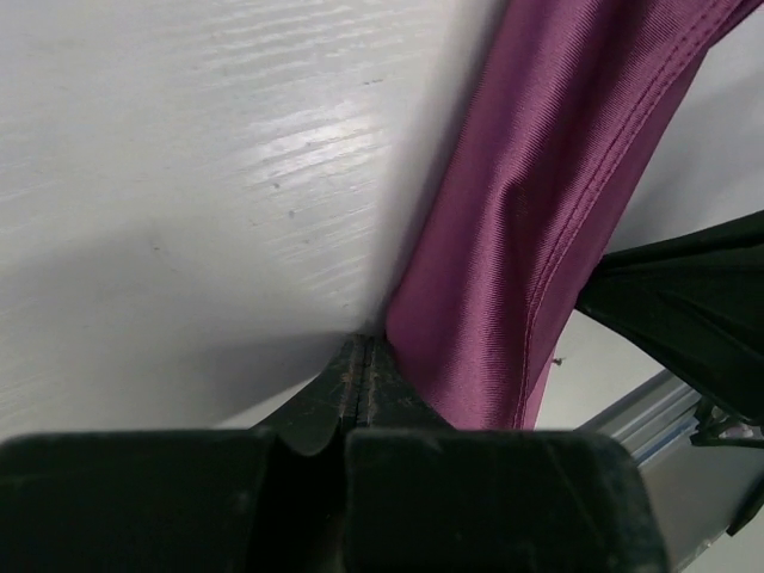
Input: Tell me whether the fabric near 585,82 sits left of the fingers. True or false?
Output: False.
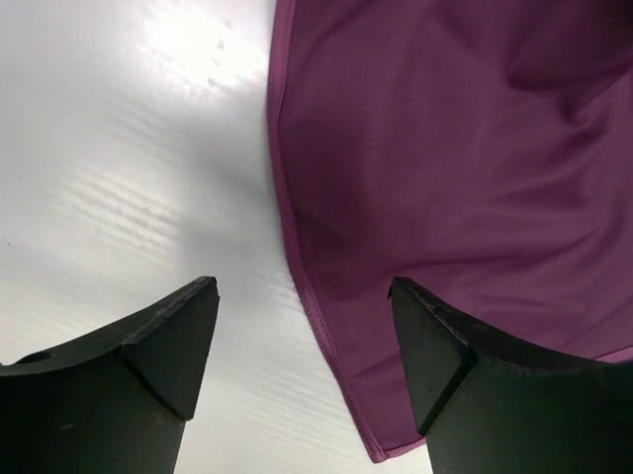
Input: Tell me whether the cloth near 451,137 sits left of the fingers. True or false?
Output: False.
